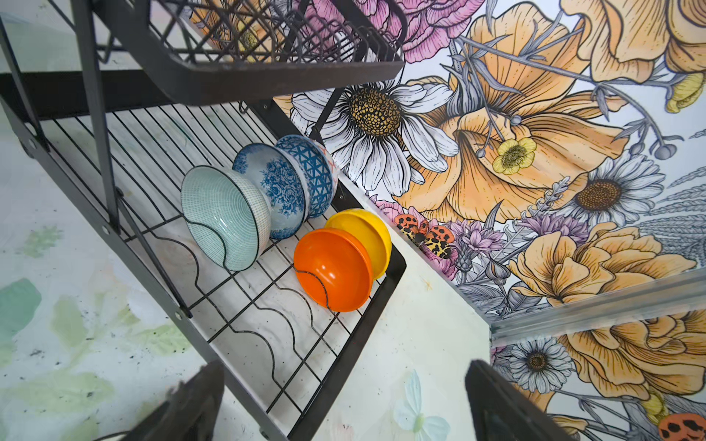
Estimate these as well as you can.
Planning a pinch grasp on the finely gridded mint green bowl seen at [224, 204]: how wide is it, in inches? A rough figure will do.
5
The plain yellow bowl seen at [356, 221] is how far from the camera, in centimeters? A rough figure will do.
36
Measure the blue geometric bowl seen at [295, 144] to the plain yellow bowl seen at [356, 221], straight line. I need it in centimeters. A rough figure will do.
13
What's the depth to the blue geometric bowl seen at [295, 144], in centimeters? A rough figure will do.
33
